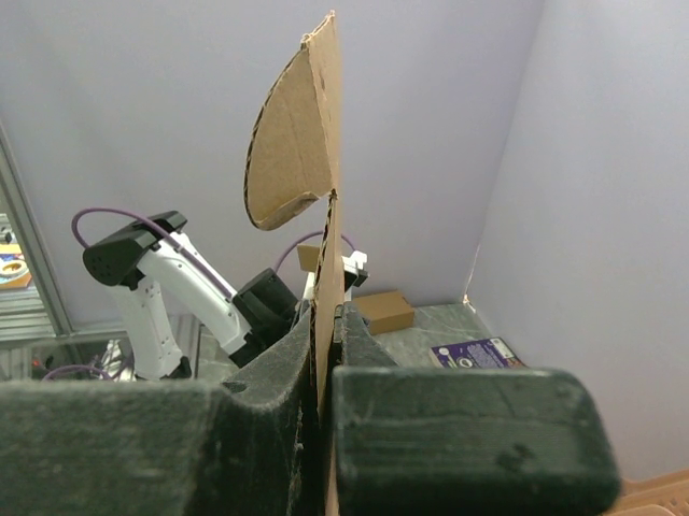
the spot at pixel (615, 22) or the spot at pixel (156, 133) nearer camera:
The spot at pixel (615, 22)
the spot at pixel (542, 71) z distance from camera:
33.5 inches
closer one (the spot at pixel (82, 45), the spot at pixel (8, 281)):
The spot at pixel (82, 45)
